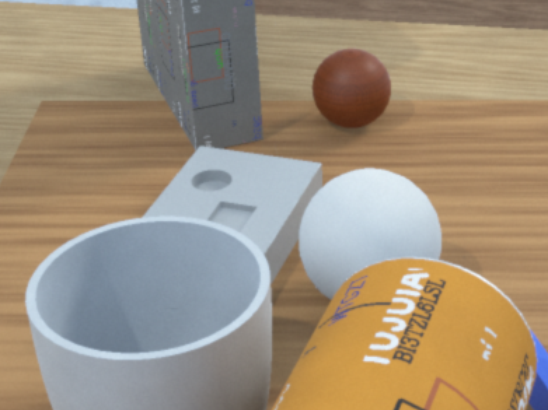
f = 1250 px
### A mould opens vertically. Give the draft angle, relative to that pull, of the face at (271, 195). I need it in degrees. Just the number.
90

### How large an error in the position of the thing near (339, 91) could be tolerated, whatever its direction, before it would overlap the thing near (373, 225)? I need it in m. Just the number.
0.100

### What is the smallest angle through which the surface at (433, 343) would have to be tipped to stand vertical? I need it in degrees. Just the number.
71

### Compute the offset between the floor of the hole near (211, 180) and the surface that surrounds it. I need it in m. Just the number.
0.006

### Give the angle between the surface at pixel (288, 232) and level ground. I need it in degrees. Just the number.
89

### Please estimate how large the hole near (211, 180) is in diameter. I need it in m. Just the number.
0.018

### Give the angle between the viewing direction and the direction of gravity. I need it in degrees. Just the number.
58

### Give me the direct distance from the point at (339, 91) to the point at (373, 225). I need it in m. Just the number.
0.153

